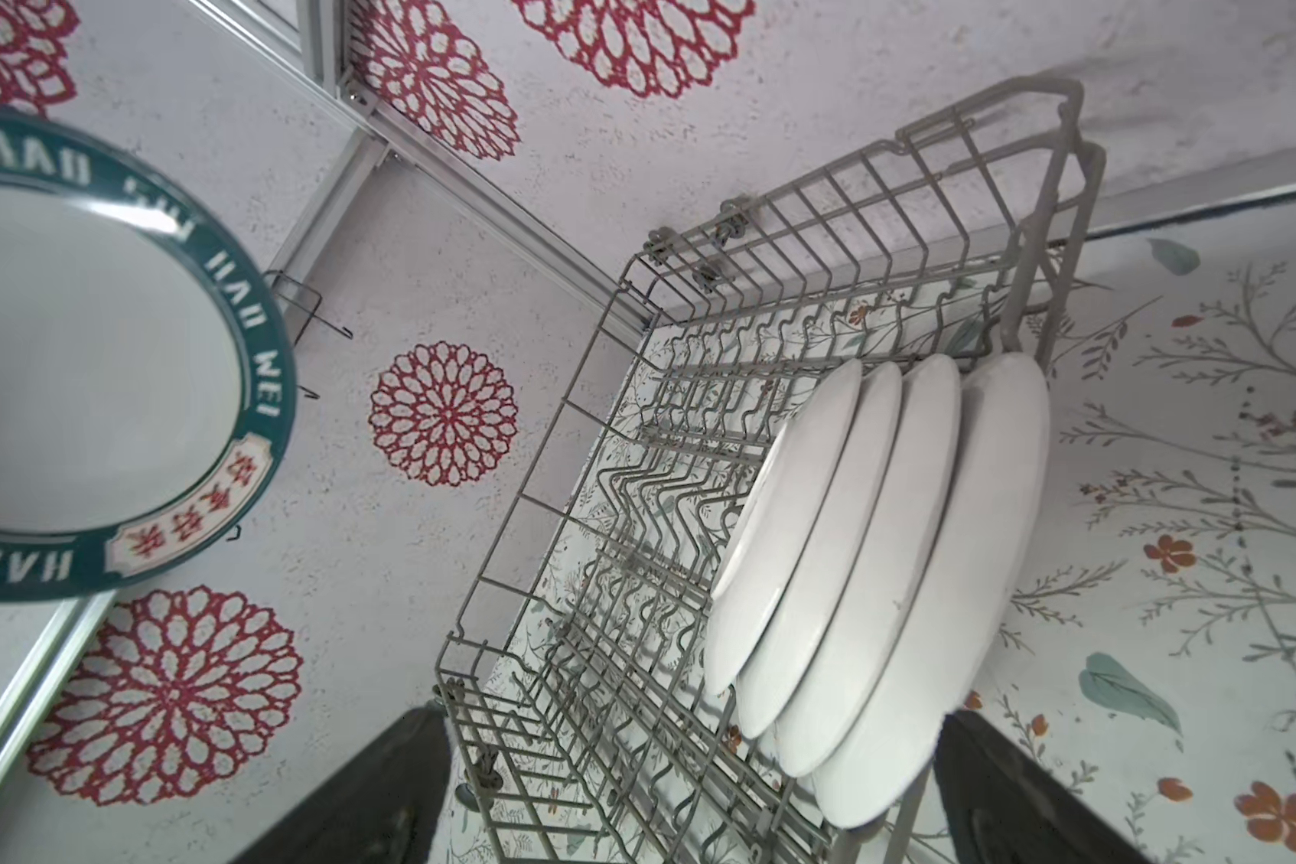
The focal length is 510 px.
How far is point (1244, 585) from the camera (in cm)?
18.5
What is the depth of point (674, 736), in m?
0.36
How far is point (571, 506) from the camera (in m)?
0.59
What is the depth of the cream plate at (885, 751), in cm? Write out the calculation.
True size ≈ 14.6 cm
Opposite edges: (857, 825), (1035, 364)
Size in pixels = √((1035 − 857)² + (825 − 364)²) = 494 px
Distance = focal length × true size ÷ size in pixels = 510 × 14.6 ÷ 494 = 15.1 cm
